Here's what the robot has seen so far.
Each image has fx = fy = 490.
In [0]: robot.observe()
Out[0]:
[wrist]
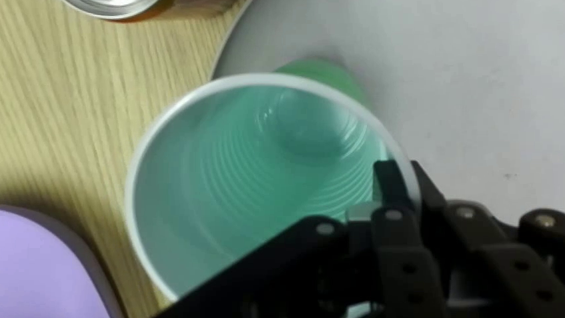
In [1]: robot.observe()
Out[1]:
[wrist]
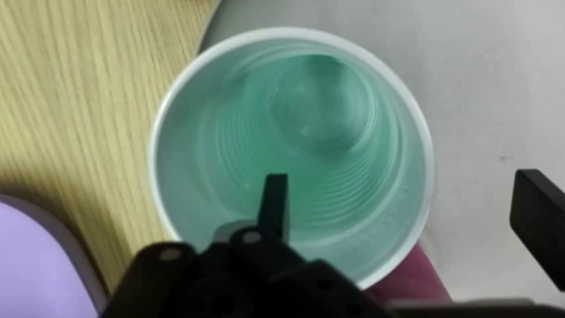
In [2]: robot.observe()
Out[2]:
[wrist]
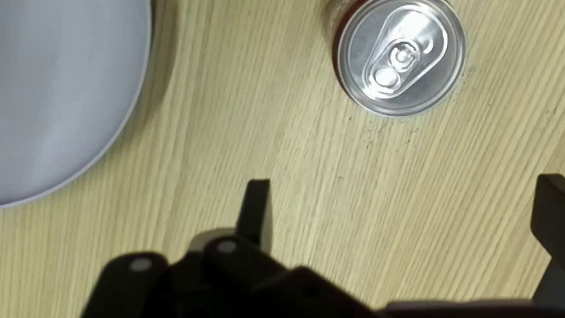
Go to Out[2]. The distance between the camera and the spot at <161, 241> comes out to 35.6 cm.
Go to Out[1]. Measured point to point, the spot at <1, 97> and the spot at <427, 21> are 24.7 cm apart.
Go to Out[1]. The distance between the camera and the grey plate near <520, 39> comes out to 24.4 cm.
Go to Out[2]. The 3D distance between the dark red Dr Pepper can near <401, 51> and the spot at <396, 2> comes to 2.0 cm.
